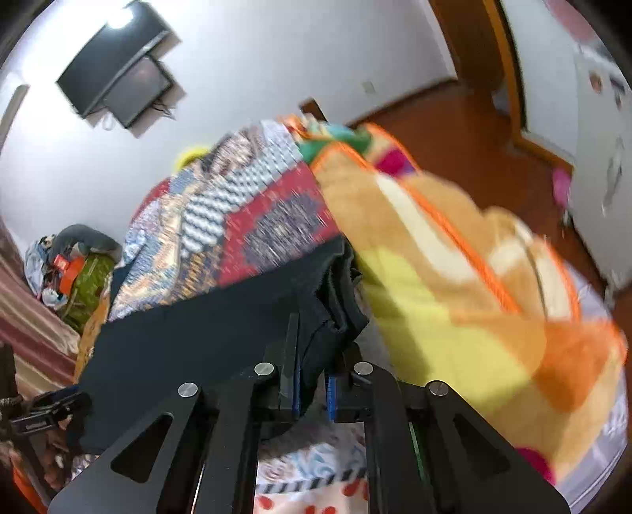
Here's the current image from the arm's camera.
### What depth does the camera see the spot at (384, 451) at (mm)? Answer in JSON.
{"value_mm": 45}

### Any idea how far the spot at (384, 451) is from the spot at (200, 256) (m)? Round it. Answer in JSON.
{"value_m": 0.38}

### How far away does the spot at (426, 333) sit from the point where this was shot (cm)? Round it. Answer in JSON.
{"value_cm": 16}

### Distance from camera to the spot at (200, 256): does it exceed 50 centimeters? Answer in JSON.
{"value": false}

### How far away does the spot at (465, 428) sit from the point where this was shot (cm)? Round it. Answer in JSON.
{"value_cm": 5}

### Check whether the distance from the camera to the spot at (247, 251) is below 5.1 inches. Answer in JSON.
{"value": false}

